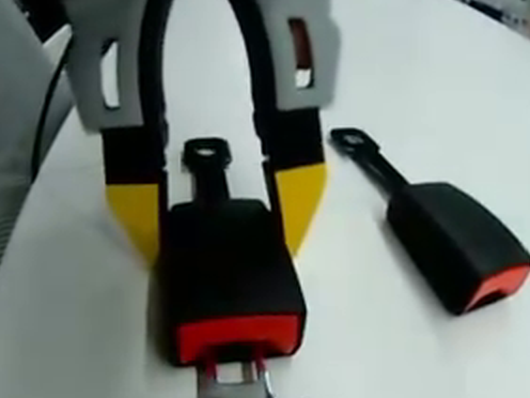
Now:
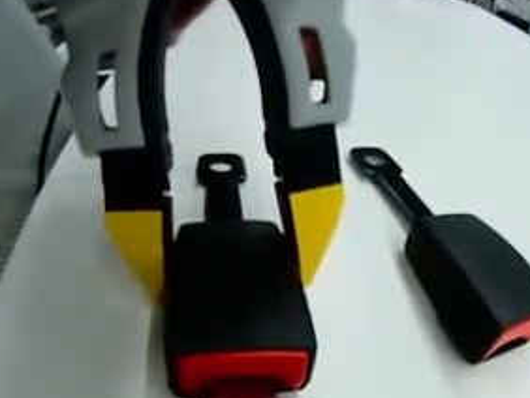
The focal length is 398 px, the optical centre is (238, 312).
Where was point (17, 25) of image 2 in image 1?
[8, 23]
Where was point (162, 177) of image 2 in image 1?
[159, 153]
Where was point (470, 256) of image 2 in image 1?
[449, 219]
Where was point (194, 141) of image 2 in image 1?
[182, 127]
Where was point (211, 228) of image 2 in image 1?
[199, 207]
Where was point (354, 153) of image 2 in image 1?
[334, 133]
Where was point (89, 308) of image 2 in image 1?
[89, 282]
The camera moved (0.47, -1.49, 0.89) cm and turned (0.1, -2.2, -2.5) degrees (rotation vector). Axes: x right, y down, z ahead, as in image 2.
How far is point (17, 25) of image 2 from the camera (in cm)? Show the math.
In image 1: (8, 23)
Lens distortion: too large to triangulate
Estimated depth: about 20.9 cm
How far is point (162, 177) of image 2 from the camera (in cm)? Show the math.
In image 1: (159, 153)
Lens distortion: too large to triangulate
Estimated depth: about 12.9 cm
